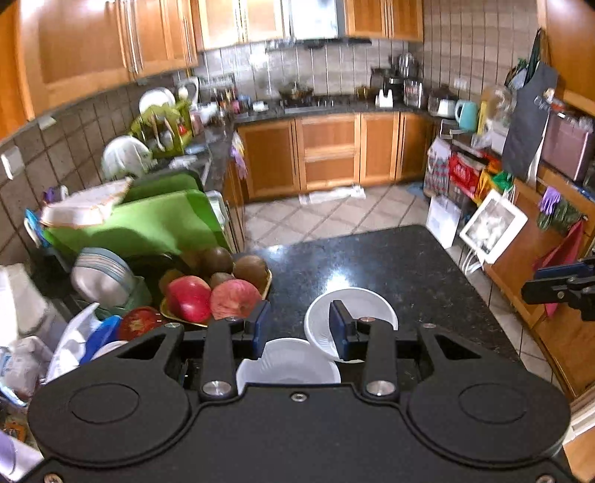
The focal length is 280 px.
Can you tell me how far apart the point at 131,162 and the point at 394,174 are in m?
2.576

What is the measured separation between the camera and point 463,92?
1.906 meters

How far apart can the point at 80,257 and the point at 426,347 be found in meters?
0.566

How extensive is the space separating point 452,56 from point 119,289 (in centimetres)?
289.4

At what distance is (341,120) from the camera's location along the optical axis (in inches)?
94.62

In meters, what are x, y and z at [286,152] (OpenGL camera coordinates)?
(-0.137, 0.845, -2.532)

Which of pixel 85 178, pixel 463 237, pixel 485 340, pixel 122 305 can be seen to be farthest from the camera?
pixel 463 237

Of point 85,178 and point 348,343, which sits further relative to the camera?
point 85,178

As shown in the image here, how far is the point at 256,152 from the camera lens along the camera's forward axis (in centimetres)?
248.0

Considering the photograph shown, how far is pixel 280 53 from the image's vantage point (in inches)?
95.60

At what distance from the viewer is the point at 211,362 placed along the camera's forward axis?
7.1 cm

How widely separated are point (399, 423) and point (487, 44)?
2.555 metres

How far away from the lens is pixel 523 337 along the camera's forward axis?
1.329 metres

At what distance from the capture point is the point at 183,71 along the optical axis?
220.4 cm

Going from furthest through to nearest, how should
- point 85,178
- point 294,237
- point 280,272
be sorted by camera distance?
point 294,237 → point 85,178 → point 280,272

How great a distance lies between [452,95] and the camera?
192.1cm

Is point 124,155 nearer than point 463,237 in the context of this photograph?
Yes

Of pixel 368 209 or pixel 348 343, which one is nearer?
pixel 348 343

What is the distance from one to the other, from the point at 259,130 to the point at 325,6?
1.419m

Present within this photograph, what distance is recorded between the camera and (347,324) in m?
0.109

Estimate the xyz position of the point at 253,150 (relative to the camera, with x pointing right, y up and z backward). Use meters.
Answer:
(-0.435, 0.851, -2.461)

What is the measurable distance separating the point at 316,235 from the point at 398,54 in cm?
233.6

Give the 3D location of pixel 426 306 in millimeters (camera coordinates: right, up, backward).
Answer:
(225, -115, -453)
